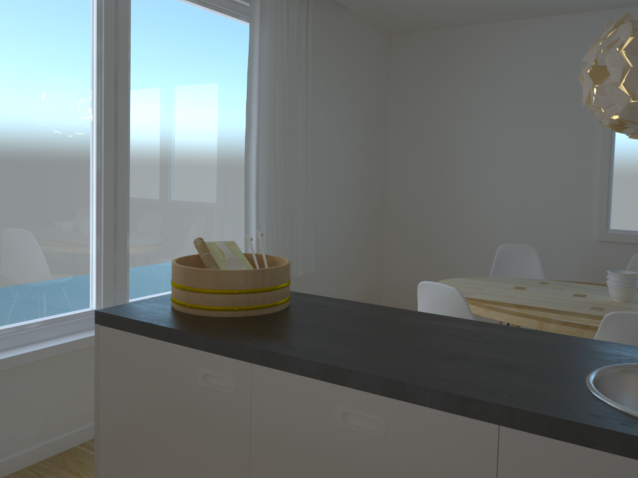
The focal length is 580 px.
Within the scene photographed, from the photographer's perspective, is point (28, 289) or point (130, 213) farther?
point (130, 213)

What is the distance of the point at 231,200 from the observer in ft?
12.8

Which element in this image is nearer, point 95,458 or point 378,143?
point 95,458

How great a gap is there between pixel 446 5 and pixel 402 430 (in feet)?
13.1

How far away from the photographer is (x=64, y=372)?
287cm

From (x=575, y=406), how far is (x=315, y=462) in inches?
22.9

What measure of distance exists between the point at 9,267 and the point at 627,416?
8.35ft

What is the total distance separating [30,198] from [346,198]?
2.76m

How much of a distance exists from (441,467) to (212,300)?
0.81 meters

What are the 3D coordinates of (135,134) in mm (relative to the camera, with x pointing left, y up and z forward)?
(1007, 573, 3191)

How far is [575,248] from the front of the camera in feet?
15.5

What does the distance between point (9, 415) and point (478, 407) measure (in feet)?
7.57

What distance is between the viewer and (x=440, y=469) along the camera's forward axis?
1.19m

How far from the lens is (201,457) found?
1559 millimetres

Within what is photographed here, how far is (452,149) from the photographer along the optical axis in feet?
17.1

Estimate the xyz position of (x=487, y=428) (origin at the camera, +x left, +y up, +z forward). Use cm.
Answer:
(-32, -36, 113)

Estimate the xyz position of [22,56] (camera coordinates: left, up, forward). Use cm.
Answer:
(134, 83, 262)

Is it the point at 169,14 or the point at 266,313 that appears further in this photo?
the point at 169,14

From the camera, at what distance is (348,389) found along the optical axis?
129 centimetres

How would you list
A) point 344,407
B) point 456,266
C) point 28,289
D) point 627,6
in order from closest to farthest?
1. point 344,407
2. point 28,289
3. point 627,6
4. point 456,266

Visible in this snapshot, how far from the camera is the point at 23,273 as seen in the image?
2734 mm

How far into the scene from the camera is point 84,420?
9.81ft

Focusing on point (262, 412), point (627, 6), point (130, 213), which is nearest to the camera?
point (262, 412)
